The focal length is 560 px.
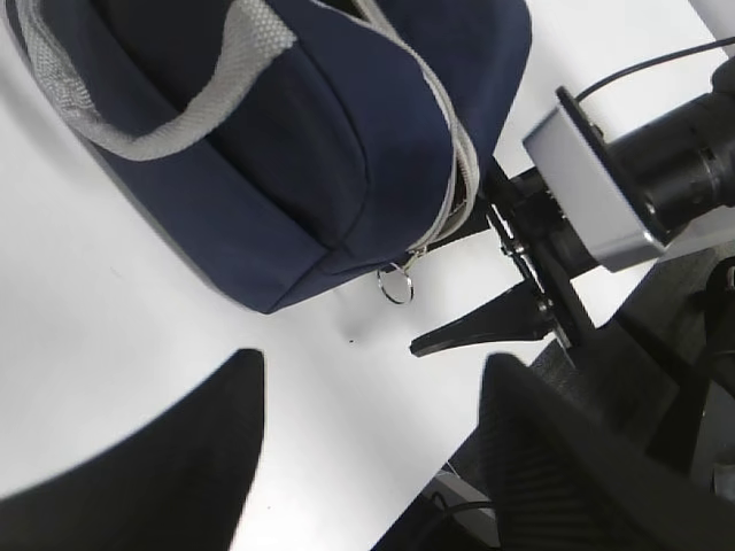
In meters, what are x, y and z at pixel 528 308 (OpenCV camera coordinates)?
(0.075, 0.024, 0.263)

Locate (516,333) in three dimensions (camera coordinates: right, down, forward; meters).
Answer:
(0.070, 0.036, 0.266)

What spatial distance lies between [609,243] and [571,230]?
2.9 centimetres

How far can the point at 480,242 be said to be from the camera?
0.407 m

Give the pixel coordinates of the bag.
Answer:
(311,138)

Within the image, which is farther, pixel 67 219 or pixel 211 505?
pixel 67 219

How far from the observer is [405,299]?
37.4 cm

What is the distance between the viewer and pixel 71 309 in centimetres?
30.5

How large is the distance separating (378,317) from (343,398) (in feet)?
0.183

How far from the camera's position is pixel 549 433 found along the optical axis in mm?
85

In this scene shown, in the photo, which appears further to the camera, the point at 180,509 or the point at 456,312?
the point at 456,312

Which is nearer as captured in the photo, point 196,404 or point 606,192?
point 196,404

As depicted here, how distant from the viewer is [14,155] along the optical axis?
1.037ft

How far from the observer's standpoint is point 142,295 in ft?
1.046

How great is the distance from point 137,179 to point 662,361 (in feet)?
4.106

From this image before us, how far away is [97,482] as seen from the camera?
68 mm

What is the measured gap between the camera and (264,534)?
0.308 m

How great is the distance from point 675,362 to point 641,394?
107 mm
